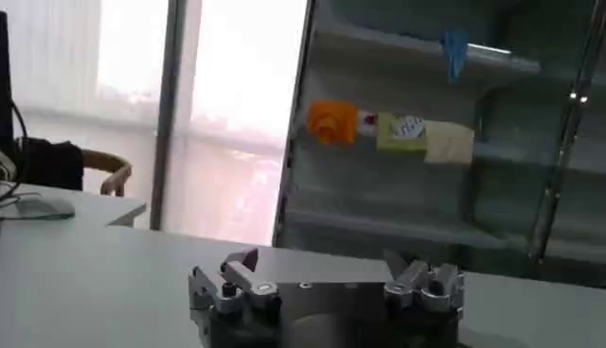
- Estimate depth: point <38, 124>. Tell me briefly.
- From the lens, point <38, 124> is about 173 centimeters away.
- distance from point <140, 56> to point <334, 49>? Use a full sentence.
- The vector from point <140, 56> to point <334, 49> has a length of 109 centimeters.
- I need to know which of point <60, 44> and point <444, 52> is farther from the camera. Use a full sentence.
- Of point <60, 44> and point <444, 52>, the one sitting further away is point <60, 44>.
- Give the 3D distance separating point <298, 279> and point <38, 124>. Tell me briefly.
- The distance of point <298, 279> from point <38, 124> is about 196 centimeters.
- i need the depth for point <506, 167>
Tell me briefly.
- The camera's distance to point <506, 167> comes out to 136 centimeters.
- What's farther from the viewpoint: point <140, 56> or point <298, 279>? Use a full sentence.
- Of point <140, 56> and point <298, 279>, the camera is farther from point <140, 56>.
